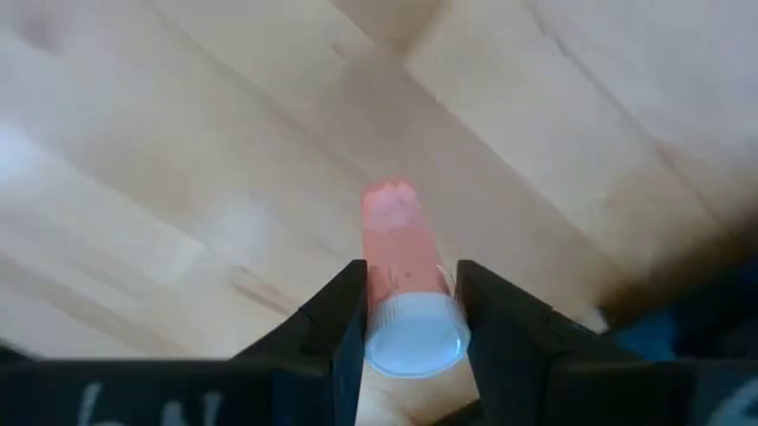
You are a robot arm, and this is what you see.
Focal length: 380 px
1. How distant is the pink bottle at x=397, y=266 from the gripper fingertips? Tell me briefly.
The pink bottle at x=397, y=266 is located 1 centimetre from the end effector's fingertips.
